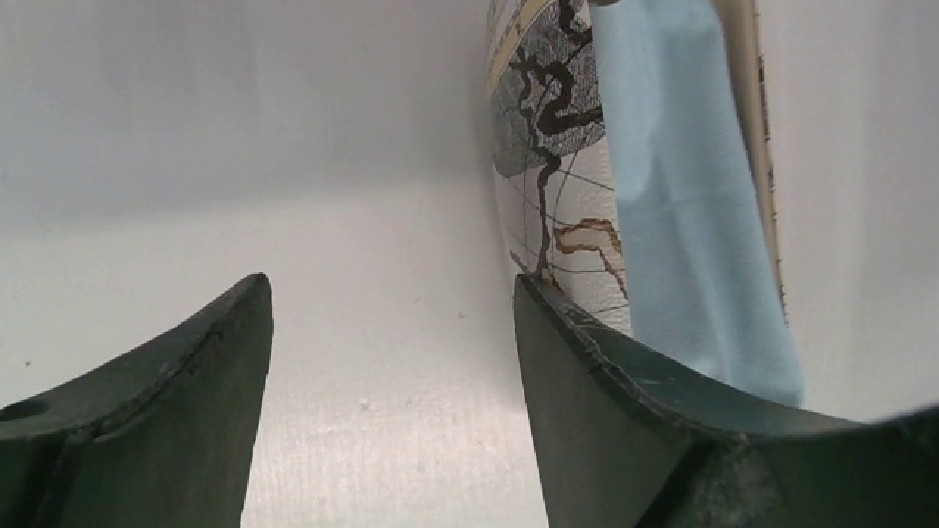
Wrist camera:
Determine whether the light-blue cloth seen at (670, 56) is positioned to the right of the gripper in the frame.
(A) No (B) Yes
B
